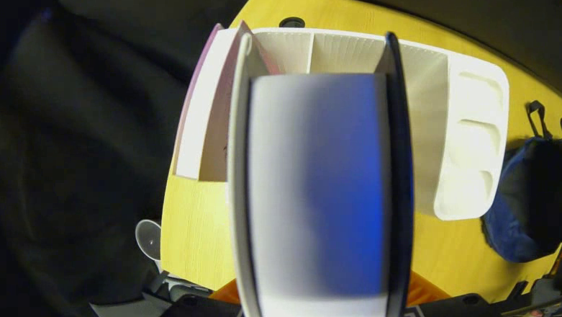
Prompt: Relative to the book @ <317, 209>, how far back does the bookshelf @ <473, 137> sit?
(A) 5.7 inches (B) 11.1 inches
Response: A

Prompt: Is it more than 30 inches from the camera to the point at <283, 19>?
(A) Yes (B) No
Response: B

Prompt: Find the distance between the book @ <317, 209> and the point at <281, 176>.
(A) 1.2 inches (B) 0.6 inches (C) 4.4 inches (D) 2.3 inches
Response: B

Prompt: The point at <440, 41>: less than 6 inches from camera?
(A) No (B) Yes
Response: A

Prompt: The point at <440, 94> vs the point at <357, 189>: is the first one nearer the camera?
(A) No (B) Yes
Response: A

